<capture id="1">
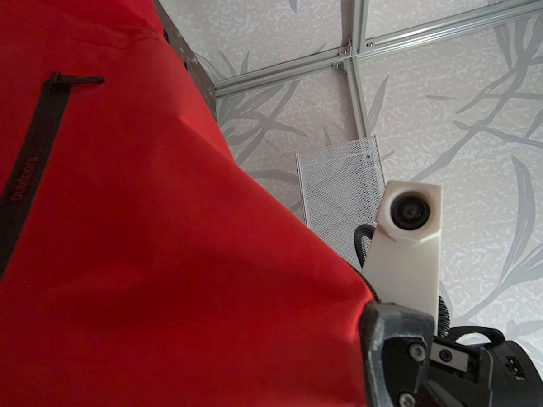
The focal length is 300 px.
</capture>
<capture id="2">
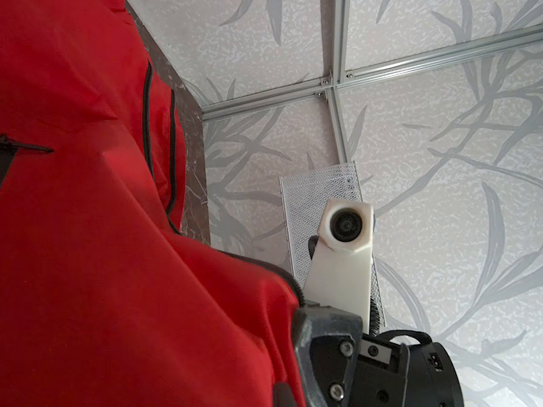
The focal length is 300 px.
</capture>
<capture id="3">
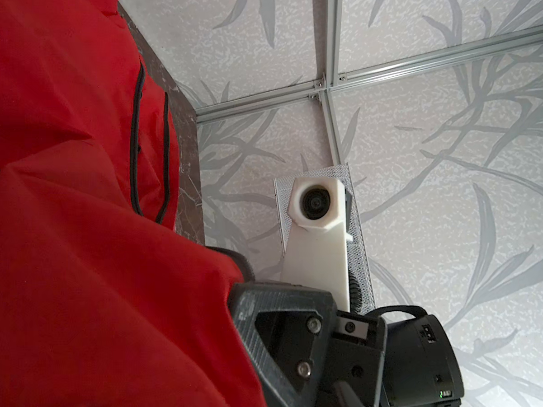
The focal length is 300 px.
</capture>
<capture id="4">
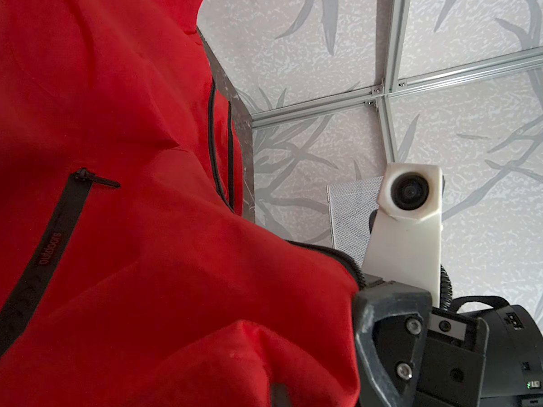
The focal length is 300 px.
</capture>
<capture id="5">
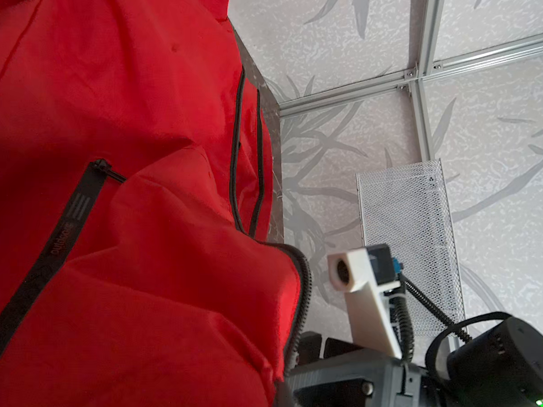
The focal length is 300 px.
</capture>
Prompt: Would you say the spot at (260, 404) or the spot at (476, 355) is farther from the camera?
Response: spot at (476, 355)

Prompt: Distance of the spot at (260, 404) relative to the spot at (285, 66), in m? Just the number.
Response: 0.827

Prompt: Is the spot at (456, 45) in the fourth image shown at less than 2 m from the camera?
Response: yes

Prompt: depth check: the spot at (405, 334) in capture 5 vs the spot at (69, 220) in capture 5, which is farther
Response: spot at (405, 334) in capture 5

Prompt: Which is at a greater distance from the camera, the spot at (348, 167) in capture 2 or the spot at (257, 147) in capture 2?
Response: spot at (257, 147) in capture 2

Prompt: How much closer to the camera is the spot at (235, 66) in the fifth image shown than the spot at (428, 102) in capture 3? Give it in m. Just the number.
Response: 0.380

